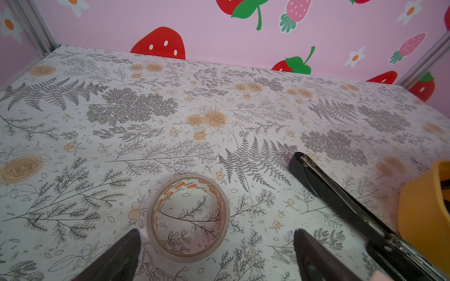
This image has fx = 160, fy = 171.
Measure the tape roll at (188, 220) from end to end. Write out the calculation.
Actual size ~ 8.7 cm
Edge pixels: (155, 196), (222, 241)
Size in the image = sqrt((222 - 155)**2 + (241 - 196)**2) = 81 px
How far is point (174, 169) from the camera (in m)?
0.231
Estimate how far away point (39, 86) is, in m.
0.295
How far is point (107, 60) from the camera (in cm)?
38.7
